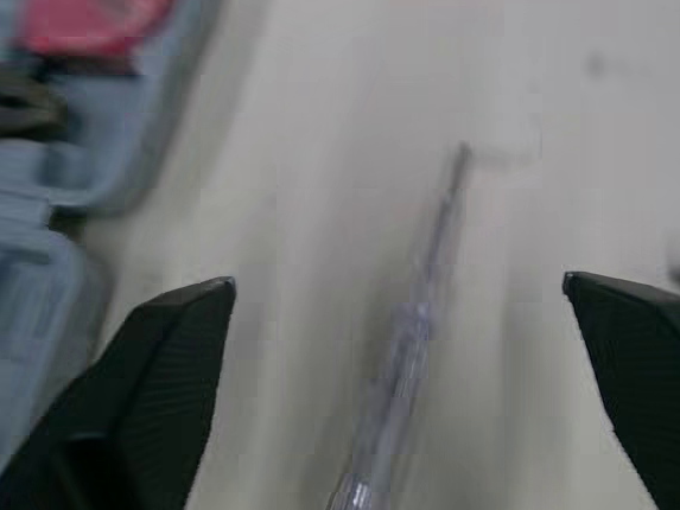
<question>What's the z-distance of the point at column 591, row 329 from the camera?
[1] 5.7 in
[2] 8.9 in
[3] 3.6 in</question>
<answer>3</answer>
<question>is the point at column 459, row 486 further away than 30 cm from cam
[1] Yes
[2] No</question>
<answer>2</answer>
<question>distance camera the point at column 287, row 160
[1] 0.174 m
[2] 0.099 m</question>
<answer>1</answer>
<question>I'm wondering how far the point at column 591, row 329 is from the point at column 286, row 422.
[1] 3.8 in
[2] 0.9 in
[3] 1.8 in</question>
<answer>1</answer>
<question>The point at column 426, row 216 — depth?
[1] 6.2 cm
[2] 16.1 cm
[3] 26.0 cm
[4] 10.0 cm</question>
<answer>2</answer>
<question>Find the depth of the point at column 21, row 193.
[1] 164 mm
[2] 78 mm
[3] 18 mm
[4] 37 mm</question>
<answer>1</answer>
